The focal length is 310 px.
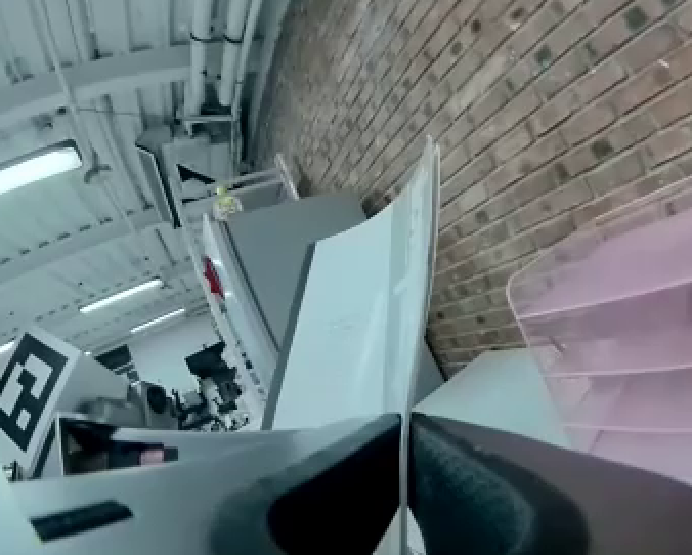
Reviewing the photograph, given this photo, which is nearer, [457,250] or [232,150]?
[457,250]

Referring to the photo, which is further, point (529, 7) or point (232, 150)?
point (232, 150)

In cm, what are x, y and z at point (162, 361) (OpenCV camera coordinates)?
(-319.3, 143.3, 505.7)

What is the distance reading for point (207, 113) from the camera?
1773 mm

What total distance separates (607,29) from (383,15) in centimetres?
66.6

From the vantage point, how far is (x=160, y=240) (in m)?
3.581

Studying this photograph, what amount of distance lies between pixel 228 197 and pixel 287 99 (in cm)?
75.5

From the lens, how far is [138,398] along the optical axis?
0.170 meters

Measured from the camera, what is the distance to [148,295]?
4.164 metres

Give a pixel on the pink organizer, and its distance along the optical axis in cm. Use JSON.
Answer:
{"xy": [674, 330], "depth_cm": 17.2}

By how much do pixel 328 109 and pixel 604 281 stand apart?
124.1cm

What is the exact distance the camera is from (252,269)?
0.925 m

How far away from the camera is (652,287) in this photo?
17.1 cm

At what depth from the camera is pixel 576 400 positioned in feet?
0.927

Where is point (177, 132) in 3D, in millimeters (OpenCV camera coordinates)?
(-1208, -988, 1970)

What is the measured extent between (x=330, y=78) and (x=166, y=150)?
1481mm

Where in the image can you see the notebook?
(357,310)

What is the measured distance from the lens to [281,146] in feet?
5.755

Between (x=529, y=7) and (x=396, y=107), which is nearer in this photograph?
(x=529, y=7)
